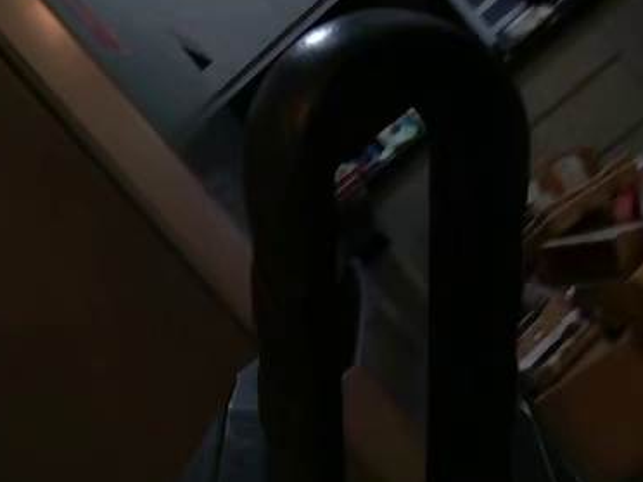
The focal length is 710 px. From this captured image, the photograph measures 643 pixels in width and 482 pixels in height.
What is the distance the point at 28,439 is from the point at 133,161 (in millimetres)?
330

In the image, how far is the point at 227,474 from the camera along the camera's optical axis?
0.076 meters

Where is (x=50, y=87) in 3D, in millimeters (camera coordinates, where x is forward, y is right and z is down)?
(643, -245, -139)

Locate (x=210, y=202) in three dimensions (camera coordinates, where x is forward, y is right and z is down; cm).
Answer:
(65.1, -10.3, -3.4)

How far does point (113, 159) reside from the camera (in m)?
0.655

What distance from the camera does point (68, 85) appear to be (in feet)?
2.107

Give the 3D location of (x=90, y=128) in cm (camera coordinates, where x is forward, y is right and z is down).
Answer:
(64.8, -21.1, -10.2)

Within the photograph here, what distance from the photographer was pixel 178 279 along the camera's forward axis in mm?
666

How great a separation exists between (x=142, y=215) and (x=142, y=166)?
0.046 metres

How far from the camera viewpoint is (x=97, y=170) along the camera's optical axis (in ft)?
2.155

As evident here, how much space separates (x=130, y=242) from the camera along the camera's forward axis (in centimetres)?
66.7

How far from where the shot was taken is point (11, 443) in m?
0.743

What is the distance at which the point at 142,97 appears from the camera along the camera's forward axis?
2.248 ft

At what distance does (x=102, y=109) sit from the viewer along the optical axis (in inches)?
25.33

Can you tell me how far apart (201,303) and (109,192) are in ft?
0.440
